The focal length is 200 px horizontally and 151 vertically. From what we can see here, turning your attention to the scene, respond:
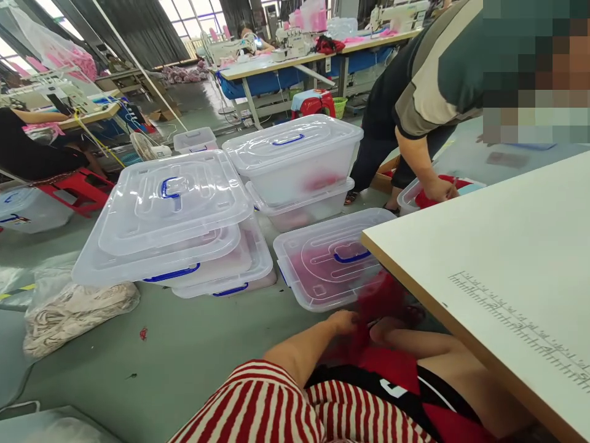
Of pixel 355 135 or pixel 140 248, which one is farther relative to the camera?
pixel 355 135

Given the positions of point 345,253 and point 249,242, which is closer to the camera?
point 345,253

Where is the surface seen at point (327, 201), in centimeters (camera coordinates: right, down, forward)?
(19.3, -16.3, 119.7)

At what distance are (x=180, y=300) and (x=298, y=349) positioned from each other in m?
1.038

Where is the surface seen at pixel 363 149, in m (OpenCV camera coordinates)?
(0.325, -0.456, 0.939)

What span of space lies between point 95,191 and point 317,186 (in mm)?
2007

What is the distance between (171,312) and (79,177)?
1.603 metres

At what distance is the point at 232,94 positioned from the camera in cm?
217.1

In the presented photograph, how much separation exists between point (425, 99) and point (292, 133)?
0.541 m

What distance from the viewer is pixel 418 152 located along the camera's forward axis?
58.2 cm

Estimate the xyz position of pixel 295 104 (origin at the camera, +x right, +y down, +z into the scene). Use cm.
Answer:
(0.3, -145.7, 182.1)

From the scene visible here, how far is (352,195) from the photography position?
1429 millimetres

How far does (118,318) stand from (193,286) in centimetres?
72.8

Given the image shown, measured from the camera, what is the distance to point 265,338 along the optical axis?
0.747m

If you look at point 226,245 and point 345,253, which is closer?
point 226,245

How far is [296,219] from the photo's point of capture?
1314mm

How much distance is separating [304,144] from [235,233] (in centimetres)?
57.8

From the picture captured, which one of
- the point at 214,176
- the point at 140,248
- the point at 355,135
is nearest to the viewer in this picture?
the point at 140,248

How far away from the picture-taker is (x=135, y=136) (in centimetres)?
148.1

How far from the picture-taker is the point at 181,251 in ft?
1.521

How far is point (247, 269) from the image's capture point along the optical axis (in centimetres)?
74.9

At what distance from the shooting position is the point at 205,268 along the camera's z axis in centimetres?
70.8

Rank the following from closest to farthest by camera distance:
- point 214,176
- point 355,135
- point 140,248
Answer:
point 140,248 → point 214,176 → point 355,135
